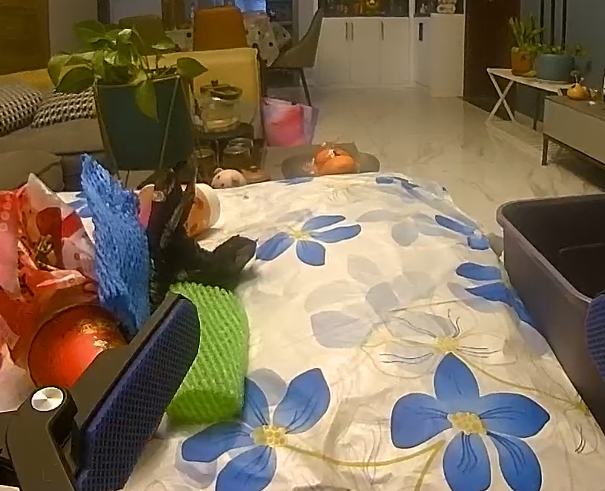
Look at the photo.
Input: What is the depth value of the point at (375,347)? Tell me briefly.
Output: That's 0.312 m.
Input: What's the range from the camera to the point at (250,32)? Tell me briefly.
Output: I'd estimate 3.274 m.
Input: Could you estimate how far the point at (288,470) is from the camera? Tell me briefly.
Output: Close to 0.243 m.
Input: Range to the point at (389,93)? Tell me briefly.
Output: About 4.504 m from the camera.
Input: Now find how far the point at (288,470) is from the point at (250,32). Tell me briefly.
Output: approx 3.488 m
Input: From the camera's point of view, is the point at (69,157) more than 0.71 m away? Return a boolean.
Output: True
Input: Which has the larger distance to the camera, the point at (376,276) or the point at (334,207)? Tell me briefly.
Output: It would be the point at (334,207).
